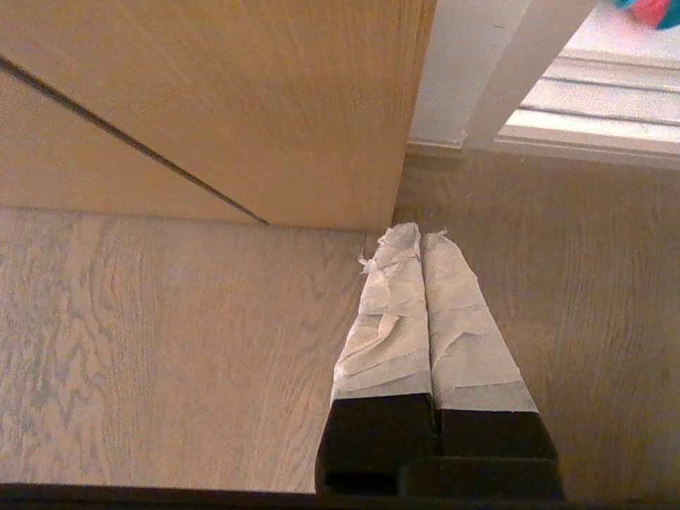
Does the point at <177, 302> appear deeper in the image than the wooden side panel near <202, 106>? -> yes
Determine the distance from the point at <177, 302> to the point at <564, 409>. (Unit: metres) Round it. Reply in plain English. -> roughly 0.52 metres
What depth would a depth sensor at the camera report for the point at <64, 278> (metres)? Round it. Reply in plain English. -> Looks like 0.62 metres.
